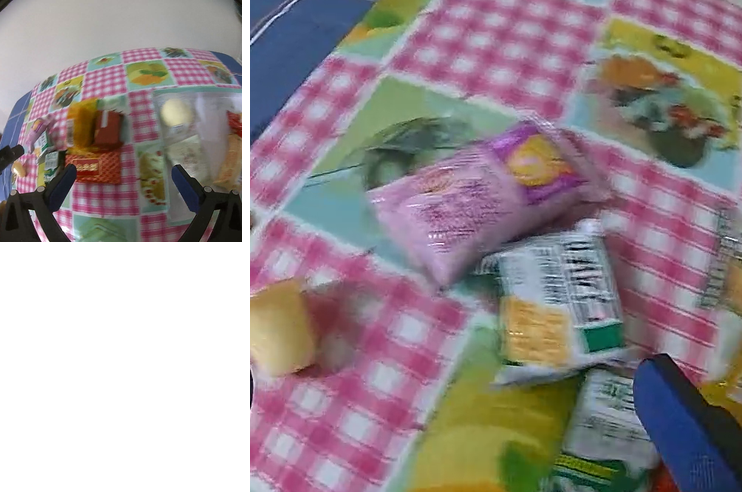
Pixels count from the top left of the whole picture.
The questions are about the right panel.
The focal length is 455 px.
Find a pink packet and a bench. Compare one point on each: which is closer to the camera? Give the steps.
Pink packet: pixel (483, 192), depth ≈ 20.5 cm
Bench: pixel (502, 38), depth ≈ 29.6 cm
Depths: 20.5 < 29.6
Closer to the camera: pink packet
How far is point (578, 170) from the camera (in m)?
0.217
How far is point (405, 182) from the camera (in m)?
0.215
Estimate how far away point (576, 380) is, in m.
0.193
